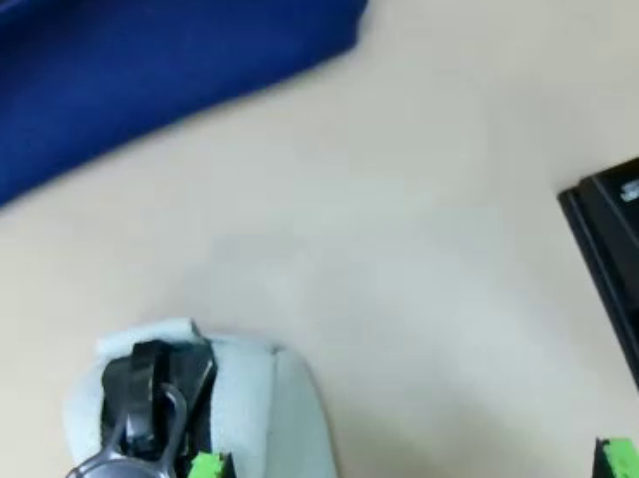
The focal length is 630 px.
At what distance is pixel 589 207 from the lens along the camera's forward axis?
23.5 centimetres

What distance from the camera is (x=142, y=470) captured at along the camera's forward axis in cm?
15.0

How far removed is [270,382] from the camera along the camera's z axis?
173 millimetres

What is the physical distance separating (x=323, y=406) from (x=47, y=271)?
0.13 m

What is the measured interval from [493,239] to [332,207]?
0.07m

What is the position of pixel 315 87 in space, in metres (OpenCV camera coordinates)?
(-0.002, -0.065, 0.265)

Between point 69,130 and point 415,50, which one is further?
point 415,50

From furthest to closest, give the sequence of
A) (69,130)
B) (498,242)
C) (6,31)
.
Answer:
(498,242)
(69,130)
(6,31)

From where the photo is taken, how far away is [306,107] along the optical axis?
26.2cm

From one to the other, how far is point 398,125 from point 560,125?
0.243 feet

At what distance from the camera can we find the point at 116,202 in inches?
9.95

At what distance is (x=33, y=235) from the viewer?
0.25 metres

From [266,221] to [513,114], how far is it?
0.12m

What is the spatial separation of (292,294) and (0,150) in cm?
13.0

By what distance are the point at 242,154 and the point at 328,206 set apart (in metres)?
0.04

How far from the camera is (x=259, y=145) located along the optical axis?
0.848 ft

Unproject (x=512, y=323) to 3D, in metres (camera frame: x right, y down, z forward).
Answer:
(0.078, 0.034, 0.246)

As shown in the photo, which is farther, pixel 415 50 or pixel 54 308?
pixel 415 50

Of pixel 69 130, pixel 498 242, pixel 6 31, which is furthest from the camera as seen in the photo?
pixel 498 242

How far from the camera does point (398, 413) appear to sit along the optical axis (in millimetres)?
238

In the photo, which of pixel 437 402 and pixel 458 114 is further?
pixel 458 114

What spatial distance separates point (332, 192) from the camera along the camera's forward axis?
255 millimetres

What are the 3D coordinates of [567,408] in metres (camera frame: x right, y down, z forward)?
(0.102, 0.069, 0.239)
